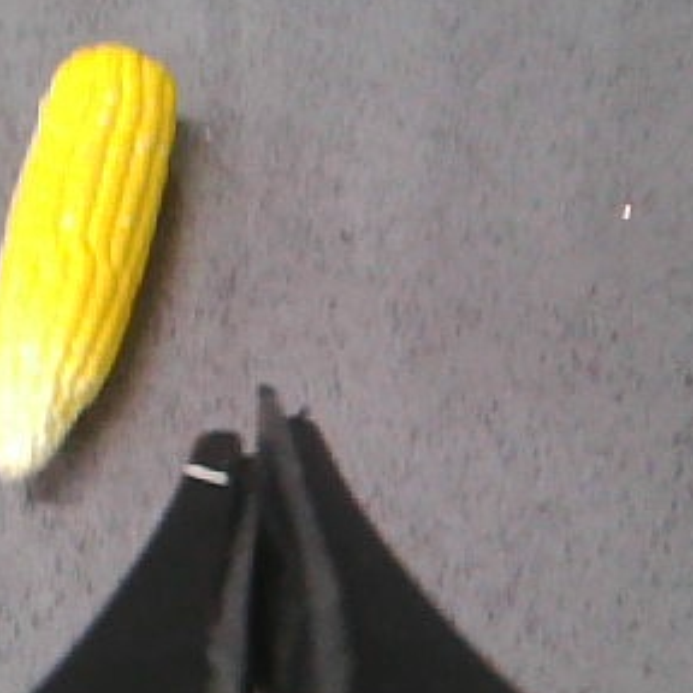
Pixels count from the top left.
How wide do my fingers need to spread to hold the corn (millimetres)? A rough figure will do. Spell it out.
Forty-four millimetres
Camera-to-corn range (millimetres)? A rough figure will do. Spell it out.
Four hundred three millimetres
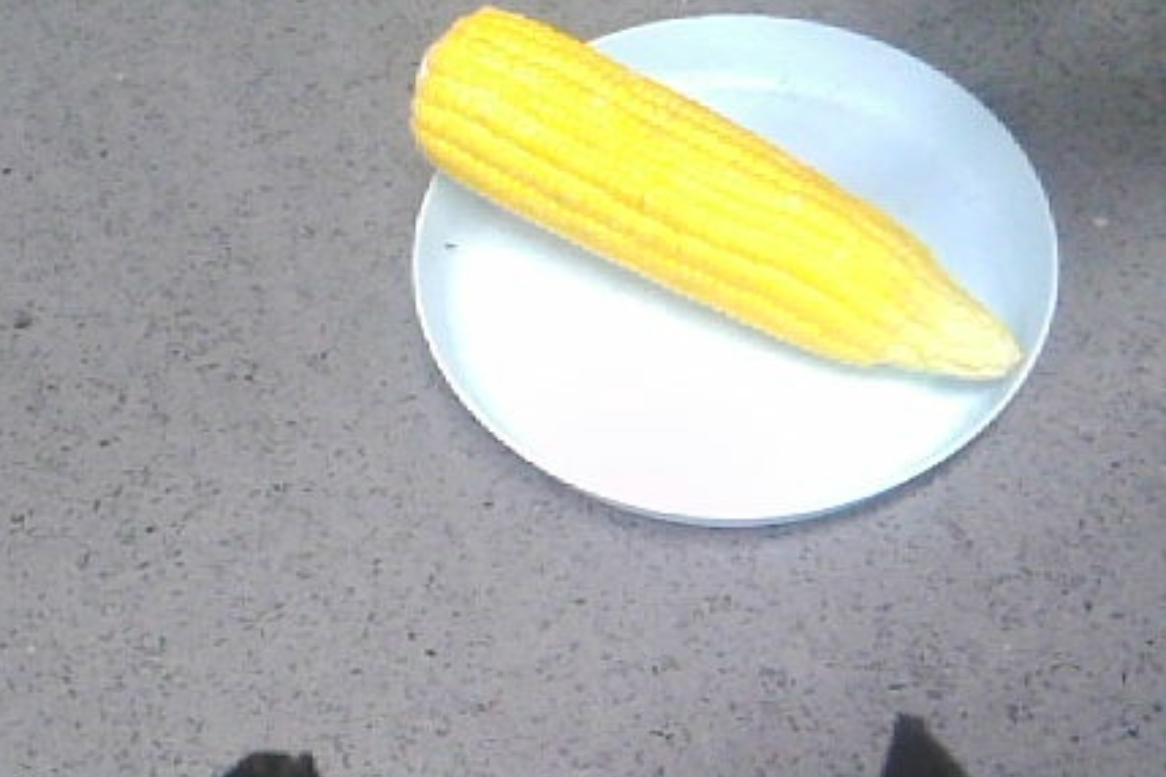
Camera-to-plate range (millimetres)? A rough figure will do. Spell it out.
Three hundred seventy-seven millimetres
